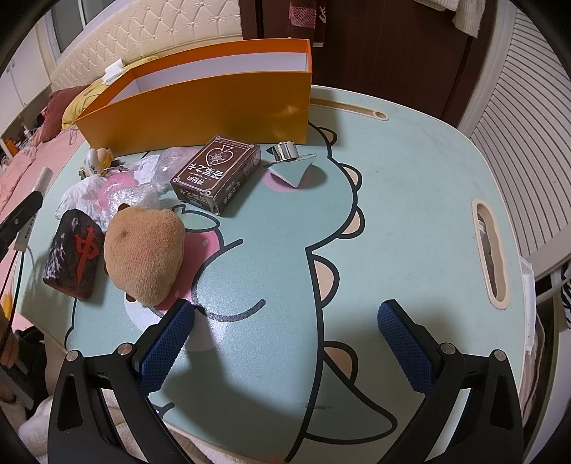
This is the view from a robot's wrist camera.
(1) Find any box. Give the pixel, then the depth in millimeters. Answer in JSON.
Solution: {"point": [199, 107], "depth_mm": 135}
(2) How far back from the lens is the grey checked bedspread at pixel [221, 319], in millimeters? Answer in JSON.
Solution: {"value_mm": null}
(3) Find the tabletop and give the pixel. Answer in JSON.
Solution: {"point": [410, 213]}
(4) Find the distance between the surface at [142, 217] and the camera. Measure in millimeters. Answer in JSON.
Solution: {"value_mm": 100}
